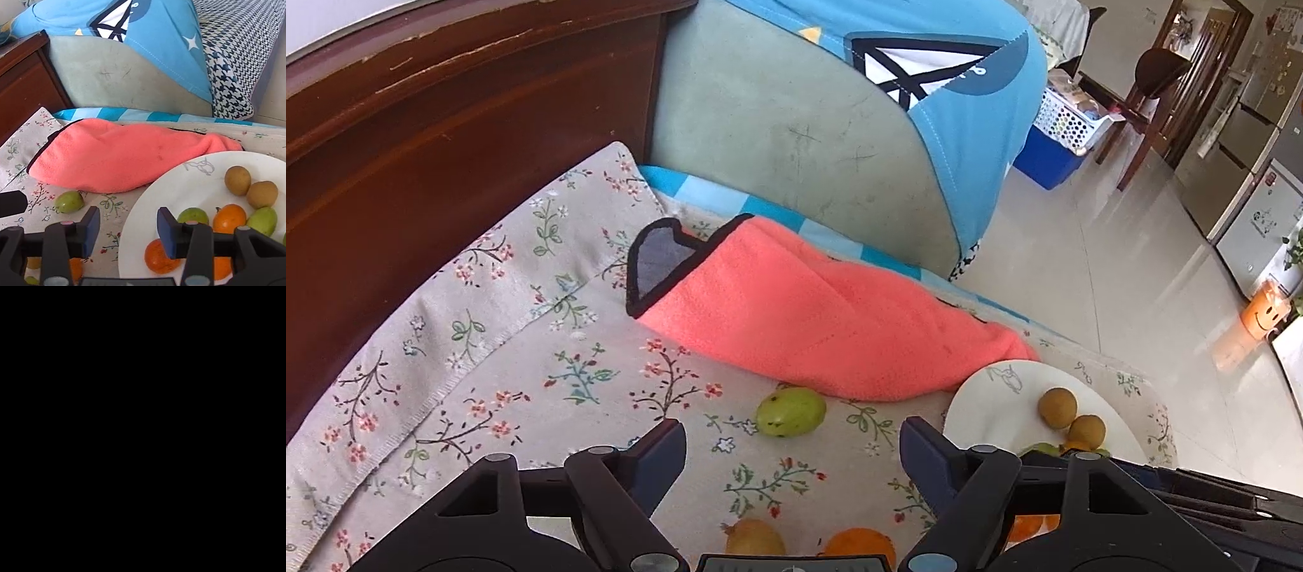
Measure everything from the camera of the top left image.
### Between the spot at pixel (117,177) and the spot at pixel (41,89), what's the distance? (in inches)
It comes to 11.7 in.

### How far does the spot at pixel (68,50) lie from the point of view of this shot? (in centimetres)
The spot at pixel (68,50) sits about 42.0 cm away.

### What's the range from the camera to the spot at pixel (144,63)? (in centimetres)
Looks like 34.8 cm.

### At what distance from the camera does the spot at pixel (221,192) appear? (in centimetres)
About 23.5 cm.

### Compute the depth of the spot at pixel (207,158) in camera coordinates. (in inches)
About 10.3 in.

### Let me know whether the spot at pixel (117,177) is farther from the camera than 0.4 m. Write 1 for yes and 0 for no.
0

